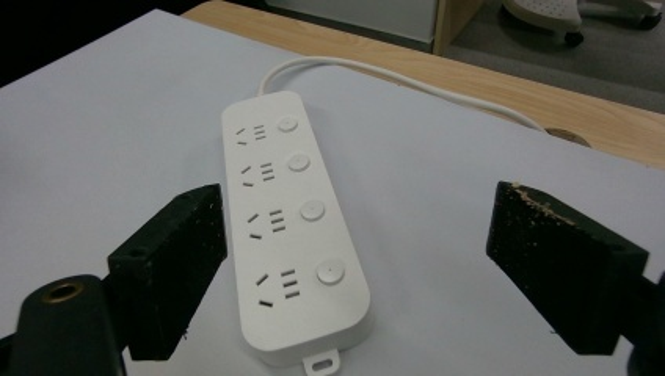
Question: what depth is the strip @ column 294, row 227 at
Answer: around 20.0cm

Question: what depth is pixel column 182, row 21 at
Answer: around 47.3cm

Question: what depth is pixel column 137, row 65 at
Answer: around 40.8cm

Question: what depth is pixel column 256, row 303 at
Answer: around 17.3cm

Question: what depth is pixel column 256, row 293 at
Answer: around 17.6cm

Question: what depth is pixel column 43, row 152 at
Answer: around 31.9cm

